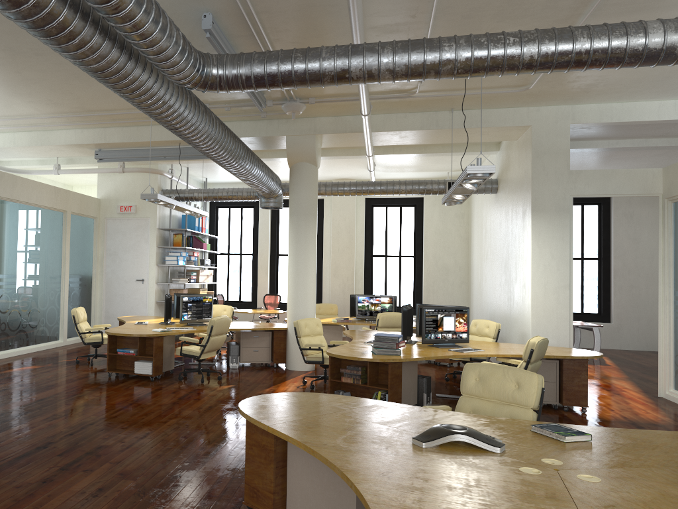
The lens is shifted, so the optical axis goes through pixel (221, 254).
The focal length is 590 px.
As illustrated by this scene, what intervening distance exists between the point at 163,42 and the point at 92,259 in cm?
1064

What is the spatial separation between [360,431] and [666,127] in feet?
33.8

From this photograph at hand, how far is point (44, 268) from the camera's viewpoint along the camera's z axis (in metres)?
12.5

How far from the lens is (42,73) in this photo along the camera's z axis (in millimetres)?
8274

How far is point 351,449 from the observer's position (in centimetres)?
318

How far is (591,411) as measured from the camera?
7620 mm

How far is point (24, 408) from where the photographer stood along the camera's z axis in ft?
23.3

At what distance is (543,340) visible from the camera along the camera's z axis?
22.7 ft

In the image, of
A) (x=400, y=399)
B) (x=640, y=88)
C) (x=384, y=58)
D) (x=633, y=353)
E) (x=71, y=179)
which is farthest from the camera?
(x=71, y=179)

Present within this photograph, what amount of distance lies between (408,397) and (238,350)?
3801 mm

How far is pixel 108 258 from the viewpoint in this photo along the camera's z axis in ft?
48.3

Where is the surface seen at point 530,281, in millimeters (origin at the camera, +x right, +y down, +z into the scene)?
(4874, 424, 9282)

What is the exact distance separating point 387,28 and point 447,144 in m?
6.22

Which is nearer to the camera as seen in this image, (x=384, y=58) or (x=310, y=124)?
(x=384, y=58)

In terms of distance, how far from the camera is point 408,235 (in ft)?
78.5

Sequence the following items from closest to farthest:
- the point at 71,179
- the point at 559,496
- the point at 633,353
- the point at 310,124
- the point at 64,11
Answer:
1. the point at 559,496
2. the point at 64,11
3. the point at 310,124
4. the point at 633,353
5. the point at 71,179

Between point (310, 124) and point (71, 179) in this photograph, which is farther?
point (71, 179)

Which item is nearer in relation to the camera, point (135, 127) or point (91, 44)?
point (91, 44)

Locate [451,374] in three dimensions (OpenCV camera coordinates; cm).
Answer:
(377, 196, 964)

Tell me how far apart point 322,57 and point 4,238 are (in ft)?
26.3

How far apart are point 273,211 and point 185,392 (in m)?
10.0

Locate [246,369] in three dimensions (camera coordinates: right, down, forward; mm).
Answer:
(442, 2038, 10418)

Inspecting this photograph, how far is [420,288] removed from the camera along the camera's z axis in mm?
16371
